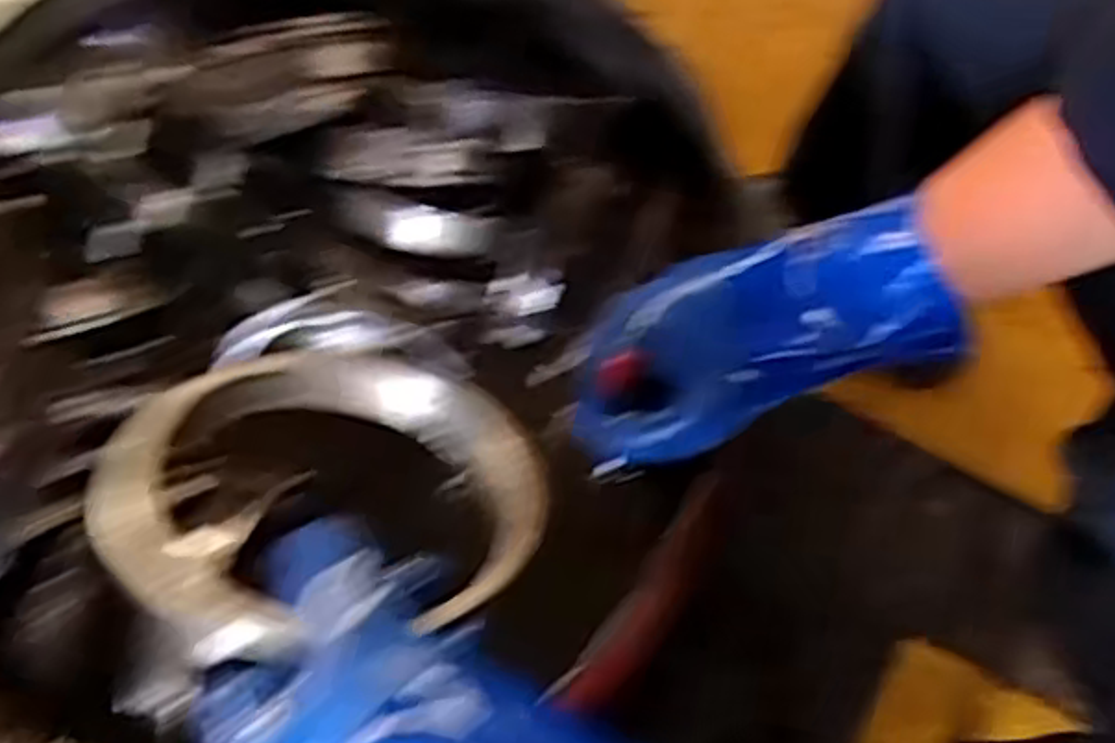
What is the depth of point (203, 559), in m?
0.453
